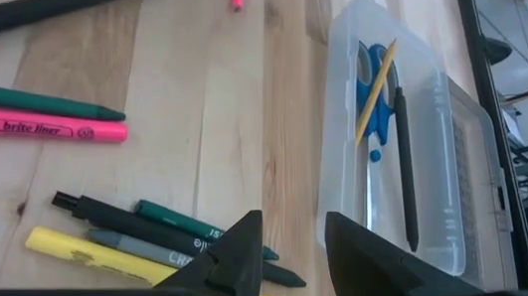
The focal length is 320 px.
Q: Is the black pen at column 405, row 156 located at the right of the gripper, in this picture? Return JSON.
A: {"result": true}
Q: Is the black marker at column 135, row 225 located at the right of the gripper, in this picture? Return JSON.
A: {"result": false}
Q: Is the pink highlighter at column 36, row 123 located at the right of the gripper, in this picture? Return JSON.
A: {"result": false}
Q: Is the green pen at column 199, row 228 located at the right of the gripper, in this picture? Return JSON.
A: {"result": false}
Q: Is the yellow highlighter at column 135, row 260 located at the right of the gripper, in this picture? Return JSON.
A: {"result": false}
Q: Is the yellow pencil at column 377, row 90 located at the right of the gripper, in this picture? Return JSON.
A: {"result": true}
